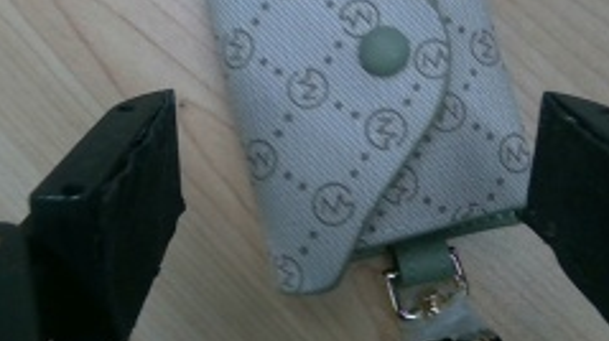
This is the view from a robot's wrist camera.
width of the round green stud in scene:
0.4 inches.
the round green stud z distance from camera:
4.5 inches.
